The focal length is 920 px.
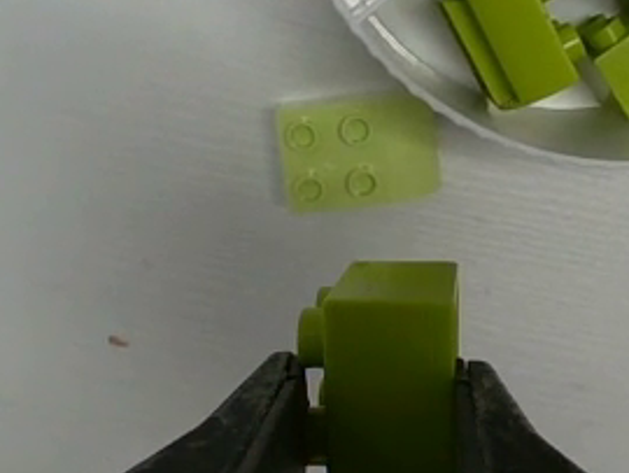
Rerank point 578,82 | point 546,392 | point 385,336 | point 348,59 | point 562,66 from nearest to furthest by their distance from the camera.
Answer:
point 385,336 < point 562,66 < point 578,82 < point 348,59 < point 546,392

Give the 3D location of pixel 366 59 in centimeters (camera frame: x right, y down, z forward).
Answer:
(1.7, -5.5, 28.5)

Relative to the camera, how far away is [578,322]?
30.3 centimetres

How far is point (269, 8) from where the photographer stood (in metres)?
0.28

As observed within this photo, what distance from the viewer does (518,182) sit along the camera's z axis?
29.2cm

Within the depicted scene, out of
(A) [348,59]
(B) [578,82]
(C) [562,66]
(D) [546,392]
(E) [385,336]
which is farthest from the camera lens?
(D) [546,392]

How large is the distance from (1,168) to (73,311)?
2.02 inches

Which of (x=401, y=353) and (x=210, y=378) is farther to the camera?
(x=210, y=378)

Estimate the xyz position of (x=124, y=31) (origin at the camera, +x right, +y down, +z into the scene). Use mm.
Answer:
(-57, -62, 288)

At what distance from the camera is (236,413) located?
11.6cm

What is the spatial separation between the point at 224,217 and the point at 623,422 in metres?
0.16

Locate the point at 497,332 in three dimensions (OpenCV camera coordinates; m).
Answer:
(0.063, 0.033, 0.306)

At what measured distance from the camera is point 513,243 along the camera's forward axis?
29.7cm

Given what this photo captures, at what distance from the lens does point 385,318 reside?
142mm

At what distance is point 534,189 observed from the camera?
292 millimetres

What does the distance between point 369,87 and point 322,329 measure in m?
0.16

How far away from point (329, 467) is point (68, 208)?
0.604 feet

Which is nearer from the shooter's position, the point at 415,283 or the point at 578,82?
the point at 415,283

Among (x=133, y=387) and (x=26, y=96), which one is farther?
(x=133, y=387)

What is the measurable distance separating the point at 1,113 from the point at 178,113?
0.06 meters

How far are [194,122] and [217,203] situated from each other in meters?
0.03

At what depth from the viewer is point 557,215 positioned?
0.29m

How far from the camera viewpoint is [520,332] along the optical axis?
30.6 cm
